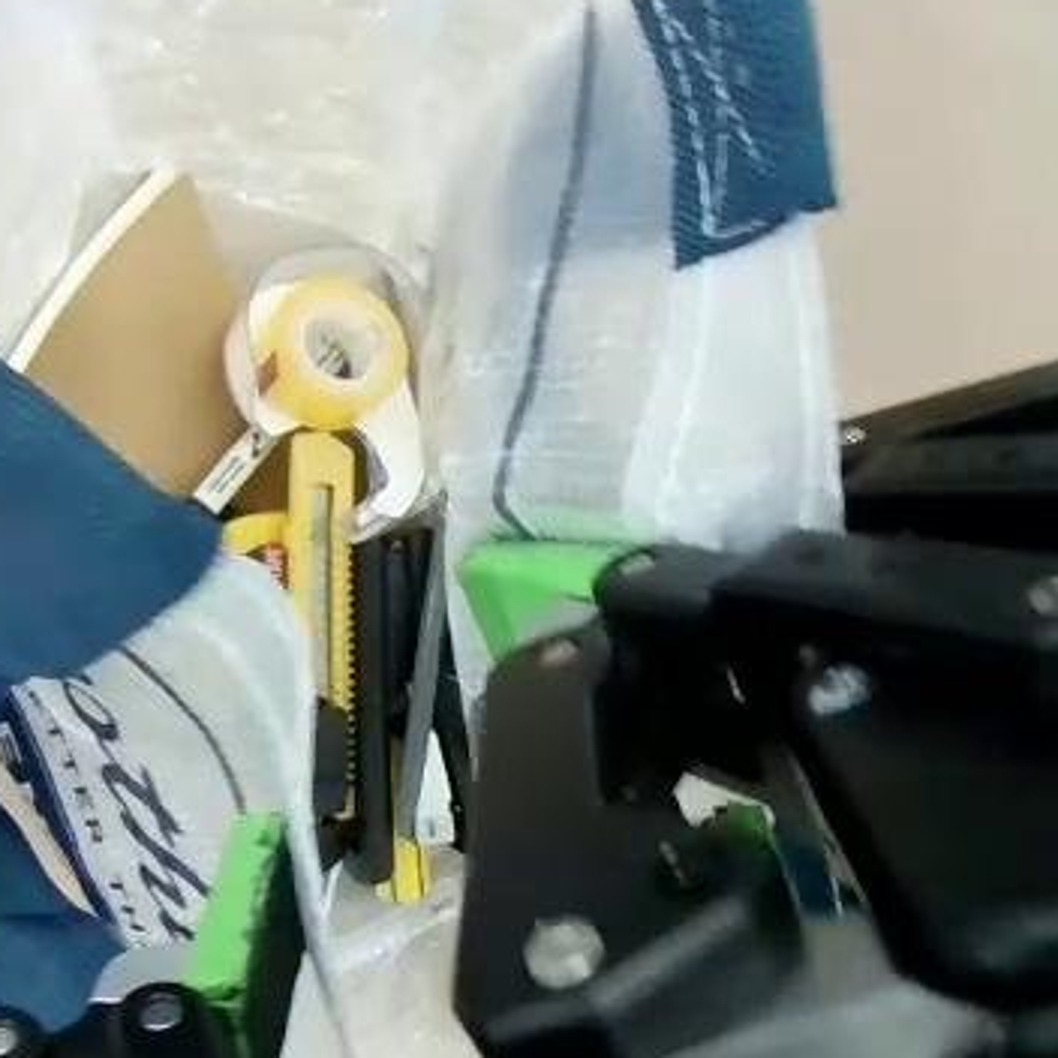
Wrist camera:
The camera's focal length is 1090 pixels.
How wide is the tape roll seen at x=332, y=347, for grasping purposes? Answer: approx. 5.3 cm
